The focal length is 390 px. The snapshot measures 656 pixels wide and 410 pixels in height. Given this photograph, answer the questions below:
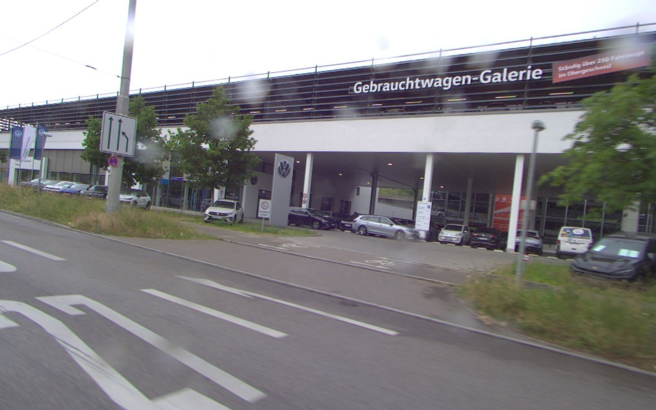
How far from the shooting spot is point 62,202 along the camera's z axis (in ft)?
60.7

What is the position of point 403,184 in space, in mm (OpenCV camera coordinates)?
(9848, -2585, 51052)

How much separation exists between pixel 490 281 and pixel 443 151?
18745 mm

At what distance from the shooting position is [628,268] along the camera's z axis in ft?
38.2

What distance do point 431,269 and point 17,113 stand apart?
3158 inches

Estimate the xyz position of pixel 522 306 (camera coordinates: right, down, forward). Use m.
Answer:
(3.79, 1.91, 7.54)

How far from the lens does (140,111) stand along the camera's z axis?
32.8 m

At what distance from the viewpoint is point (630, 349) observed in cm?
616

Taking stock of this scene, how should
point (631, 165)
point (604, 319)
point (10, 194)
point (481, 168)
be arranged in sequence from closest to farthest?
point (604, 319)
point (631, 165)
point (10, 194)
point (481, 168)

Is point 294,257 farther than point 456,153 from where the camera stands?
No

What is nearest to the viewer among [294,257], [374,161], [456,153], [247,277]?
[247,277]

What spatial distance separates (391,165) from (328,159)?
587 cm

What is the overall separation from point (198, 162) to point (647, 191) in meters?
24.4

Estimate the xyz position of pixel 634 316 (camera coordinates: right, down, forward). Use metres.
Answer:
(5.15, 1.81, 6.47)

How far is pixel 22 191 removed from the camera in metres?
21.1

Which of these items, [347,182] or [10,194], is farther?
[347,182]

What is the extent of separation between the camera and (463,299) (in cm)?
904

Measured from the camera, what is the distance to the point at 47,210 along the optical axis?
17.0 metres

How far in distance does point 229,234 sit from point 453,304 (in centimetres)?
1208

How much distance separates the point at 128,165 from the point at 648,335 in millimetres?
33298

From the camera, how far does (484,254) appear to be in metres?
21.6

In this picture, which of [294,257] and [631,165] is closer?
[631,165]

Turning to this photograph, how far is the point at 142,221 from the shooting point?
604 inches
